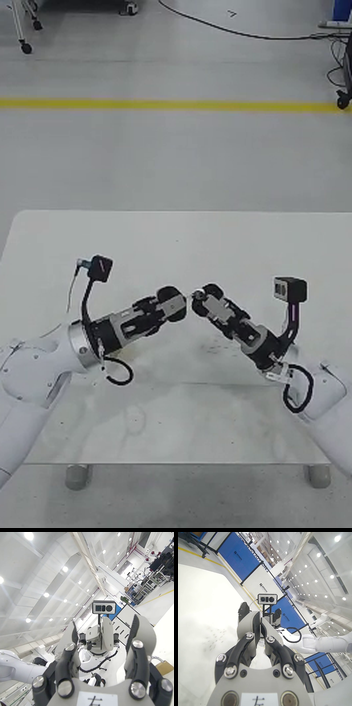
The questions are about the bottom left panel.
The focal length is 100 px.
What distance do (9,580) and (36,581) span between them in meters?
0.818

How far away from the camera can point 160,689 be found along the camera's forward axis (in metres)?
0.062

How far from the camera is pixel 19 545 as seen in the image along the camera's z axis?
2.787m

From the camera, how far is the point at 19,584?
3.658 metres

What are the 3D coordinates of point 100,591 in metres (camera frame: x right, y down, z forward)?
(1.052, -1.987, 7.303)

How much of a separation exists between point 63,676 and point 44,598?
529.0 cm

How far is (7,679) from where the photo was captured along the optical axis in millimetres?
467

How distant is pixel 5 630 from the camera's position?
14.996 ft

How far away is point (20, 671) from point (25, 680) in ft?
0.161

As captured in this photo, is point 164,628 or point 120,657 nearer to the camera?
point 164,628

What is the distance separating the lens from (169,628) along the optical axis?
398mm

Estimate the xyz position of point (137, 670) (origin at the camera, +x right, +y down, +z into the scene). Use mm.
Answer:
(37, 37, 66)

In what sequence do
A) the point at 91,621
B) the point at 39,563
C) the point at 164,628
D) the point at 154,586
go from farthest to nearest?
the point at 91,621 → the point at 154,586 → the point at 39,563 → the point at 164,628

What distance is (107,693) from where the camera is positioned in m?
0.058

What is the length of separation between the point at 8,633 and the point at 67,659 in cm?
594.5

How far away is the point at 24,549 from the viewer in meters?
3.012

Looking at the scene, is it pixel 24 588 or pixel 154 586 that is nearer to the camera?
pixel 24 588

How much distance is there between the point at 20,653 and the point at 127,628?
547.7cm

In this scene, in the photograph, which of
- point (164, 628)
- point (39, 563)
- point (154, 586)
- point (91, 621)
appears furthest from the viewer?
point (91, 621)

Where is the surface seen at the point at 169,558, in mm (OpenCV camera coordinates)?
(3228, -2392, 3473)

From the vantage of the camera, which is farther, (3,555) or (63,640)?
(3,555)

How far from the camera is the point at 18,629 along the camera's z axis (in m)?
5.054

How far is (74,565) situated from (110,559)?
281.5 centimetres
